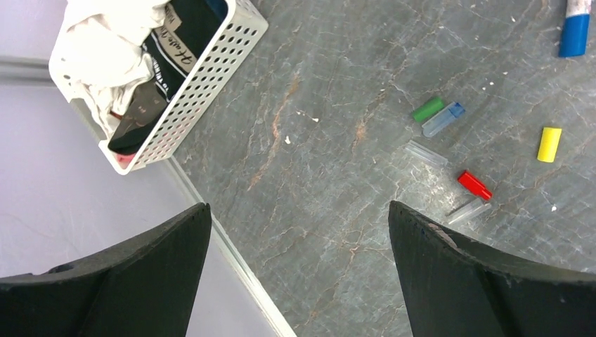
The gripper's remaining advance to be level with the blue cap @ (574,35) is 16 centimetres.
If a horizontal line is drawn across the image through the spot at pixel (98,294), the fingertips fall above it.
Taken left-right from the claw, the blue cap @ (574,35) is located 22 centimetres to the right.
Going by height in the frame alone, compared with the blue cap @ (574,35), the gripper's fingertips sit lower.
